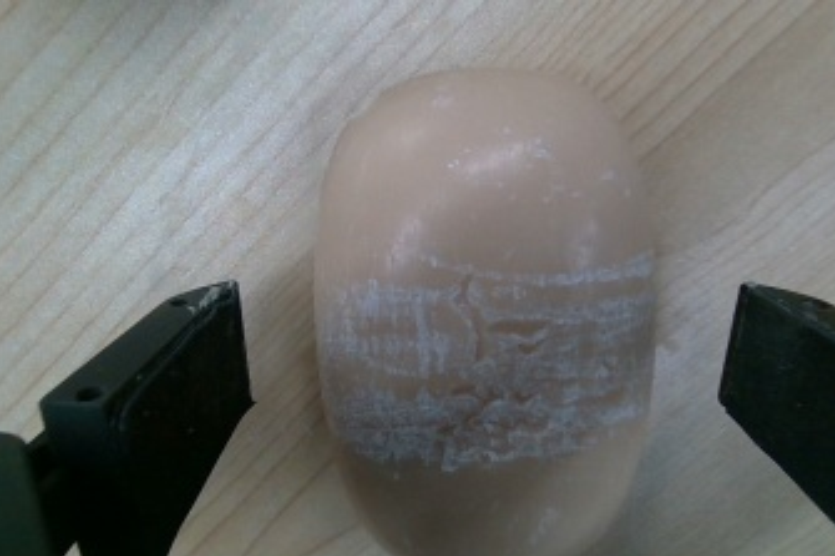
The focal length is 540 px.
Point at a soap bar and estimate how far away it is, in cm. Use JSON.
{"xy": [484, 245], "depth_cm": 7.1}
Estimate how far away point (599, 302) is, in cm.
7.4
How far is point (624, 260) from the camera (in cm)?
7.5
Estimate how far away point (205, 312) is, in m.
0.08
